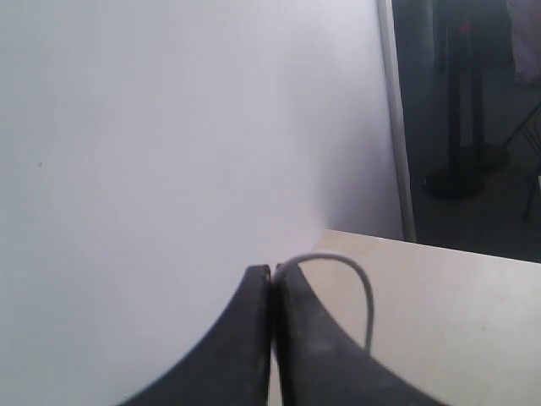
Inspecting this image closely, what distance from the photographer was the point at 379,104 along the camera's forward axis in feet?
4.395

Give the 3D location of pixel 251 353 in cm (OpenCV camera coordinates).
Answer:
(-0.3, 2.9, 7.3)

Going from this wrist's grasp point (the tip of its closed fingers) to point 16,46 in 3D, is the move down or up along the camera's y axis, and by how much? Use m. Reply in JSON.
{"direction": "up", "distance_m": 0.172}

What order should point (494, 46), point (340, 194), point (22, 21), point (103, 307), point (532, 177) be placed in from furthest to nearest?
point (494, 46), point (532, 177), point (340, 194), point (103, 307), point (22, 21)

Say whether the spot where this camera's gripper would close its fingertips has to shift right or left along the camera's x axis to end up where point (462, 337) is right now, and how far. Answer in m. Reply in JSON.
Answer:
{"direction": "right", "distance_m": 0.350}

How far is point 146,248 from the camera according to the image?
609 millimetres

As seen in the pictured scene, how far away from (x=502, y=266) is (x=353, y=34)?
0.669 m

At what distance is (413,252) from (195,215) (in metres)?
0.561

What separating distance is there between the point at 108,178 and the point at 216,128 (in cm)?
22.0

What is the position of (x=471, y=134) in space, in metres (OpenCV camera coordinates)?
(1.261, -0.306, 2.614)

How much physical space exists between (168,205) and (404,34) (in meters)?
3.032

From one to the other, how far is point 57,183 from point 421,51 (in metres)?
3.199

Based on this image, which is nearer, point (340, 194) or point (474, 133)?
point (340, 194)

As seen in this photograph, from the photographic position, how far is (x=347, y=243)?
41.88 inches

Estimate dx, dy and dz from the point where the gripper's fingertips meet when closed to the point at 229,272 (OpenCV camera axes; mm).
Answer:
(-76, 135, 666)

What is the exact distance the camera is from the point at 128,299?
23.38 inches

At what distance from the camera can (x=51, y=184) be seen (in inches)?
18.86

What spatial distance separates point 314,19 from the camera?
0.933m

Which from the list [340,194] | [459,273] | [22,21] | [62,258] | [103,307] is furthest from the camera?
[340,194]

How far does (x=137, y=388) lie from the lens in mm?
632

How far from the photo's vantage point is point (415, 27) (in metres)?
3.104

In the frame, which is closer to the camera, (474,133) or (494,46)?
(474,133)

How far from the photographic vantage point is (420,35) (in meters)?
3.118

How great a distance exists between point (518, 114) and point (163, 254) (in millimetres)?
2976

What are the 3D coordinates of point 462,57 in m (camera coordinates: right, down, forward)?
(1.039, -0.676, 2.251)

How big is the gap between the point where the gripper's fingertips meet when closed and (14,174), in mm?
425

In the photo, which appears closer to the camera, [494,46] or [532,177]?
[532,177]
